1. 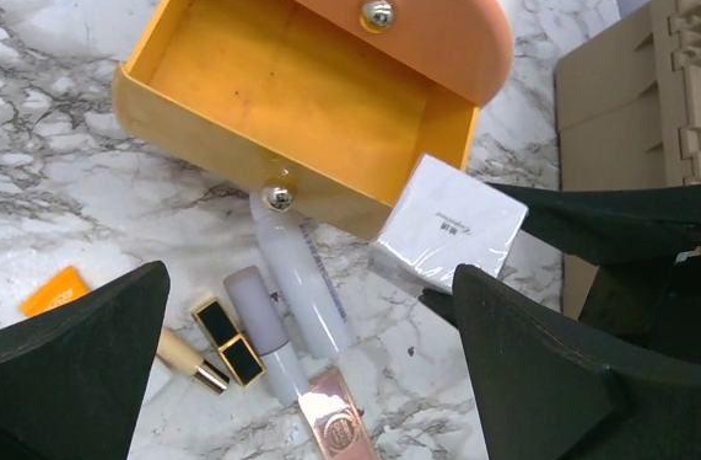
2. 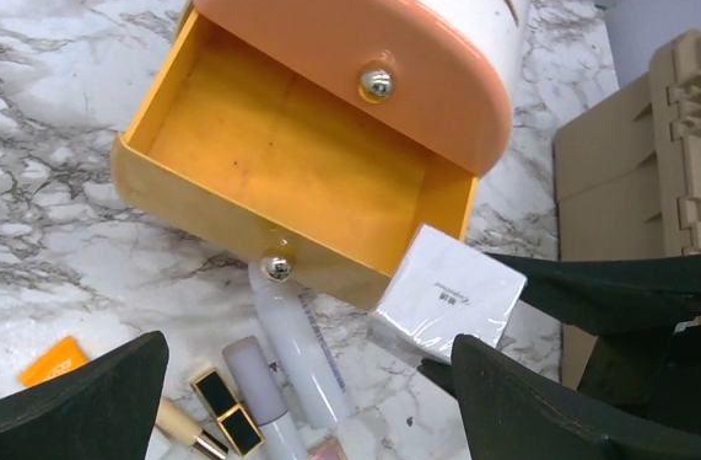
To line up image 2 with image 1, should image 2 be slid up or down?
up

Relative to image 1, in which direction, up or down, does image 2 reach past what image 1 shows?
up

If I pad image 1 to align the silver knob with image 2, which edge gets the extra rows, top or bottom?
top

